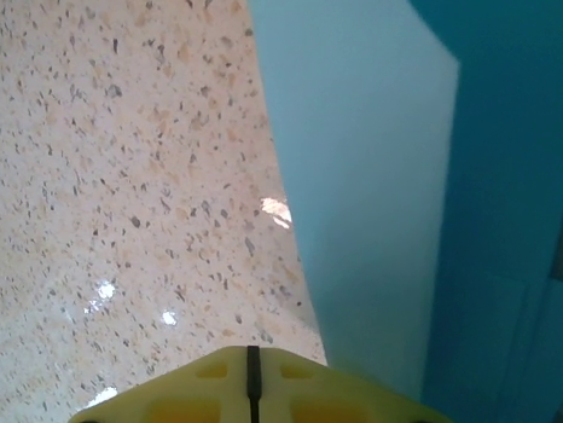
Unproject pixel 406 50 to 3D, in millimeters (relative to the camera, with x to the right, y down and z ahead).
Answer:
(18, -23, 68)

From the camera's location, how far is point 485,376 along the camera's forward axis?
7.3 cm

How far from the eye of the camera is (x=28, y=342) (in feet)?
0.680

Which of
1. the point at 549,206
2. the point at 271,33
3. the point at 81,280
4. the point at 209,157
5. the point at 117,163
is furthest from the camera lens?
the point at 81,280

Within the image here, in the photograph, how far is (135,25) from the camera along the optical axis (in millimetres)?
112

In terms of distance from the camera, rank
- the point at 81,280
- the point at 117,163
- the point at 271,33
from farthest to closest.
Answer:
the point at 81,280
the point at 117,163
the point at 271,33

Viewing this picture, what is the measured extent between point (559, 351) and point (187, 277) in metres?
0.085

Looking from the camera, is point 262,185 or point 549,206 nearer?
point 549,206

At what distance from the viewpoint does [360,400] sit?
0.070 meters

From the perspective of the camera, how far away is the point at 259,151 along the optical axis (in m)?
0.100

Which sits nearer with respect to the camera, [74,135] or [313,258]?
[313,258]

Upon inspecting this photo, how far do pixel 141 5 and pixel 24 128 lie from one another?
7.8cm

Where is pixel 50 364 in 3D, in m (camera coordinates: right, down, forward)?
(-0.100, 0.066, 0.198)

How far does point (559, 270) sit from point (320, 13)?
54mm

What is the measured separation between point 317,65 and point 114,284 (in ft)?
0.339

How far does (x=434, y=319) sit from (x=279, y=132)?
0.044 m

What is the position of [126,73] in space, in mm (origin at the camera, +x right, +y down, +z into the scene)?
(-40, -36, 119)

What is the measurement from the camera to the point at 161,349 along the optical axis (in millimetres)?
143

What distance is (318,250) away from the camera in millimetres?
93

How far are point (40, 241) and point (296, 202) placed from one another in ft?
0.402

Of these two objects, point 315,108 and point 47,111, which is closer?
point 315,108

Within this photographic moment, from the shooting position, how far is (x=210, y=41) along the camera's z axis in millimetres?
100

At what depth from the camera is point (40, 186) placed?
162 mm
